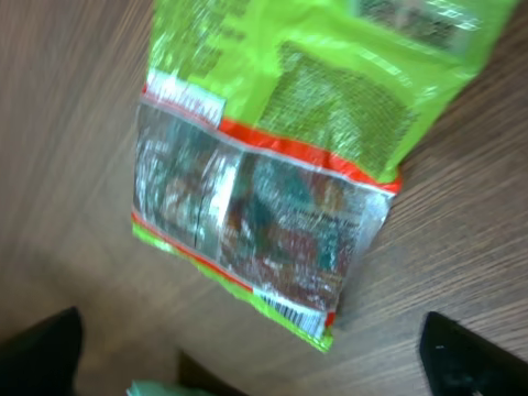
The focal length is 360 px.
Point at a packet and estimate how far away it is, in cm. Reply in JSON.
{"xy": [301, 88], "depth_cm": 14.3}
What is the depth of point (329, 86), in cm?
13.7
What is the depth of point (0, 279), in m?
0.382
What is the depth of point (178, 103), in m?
0.173
